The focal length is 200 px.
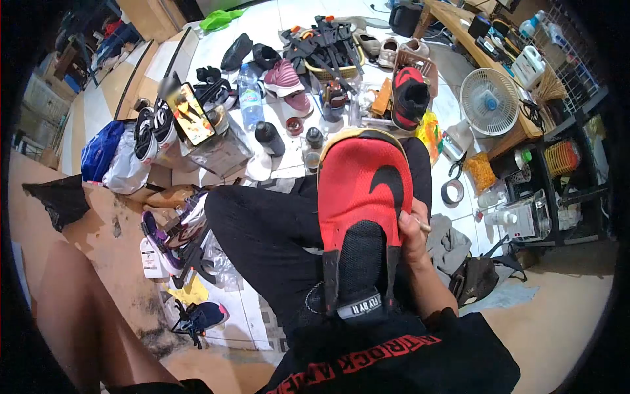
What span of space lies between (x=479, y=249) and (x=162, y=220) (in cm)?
124.0

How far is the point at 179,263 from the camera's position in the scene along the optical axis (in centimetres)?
54.8

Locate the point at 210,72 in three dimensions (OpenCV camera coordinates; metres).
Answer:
(-0.466, -0.530, 0.673)

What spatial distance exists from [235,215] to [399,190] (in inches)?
15.62

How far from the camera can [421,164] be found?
418mm

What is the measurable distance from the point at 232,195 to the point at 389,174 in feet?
1.332

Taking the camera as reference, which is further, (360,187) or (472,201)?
(472,201)

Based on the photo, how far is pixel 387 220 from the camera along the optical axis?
202mm

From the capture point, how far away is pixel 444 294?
29.1cm

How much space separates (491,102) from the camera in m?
0.385

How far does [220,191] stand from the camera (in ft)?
1.575

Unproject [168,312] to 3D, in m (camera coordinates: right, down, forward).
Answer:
(-0.631, 0.507, 0.568)

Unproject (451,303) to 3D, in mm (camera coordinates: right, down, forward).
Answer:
(278, 226, 296)

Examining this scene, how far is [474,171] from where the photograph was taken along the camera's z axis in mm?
568

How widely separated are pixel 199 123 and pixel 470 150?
36.73 inches

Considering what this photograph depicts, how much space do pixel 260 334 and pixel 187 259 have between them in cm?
36.1

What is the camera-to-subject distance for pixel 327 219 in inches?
8.29

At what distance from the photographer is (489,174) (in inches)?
21.04

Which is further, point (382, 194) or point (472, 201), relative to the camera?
point (472, 201)

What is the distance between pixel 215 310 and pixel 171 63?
118.5cm
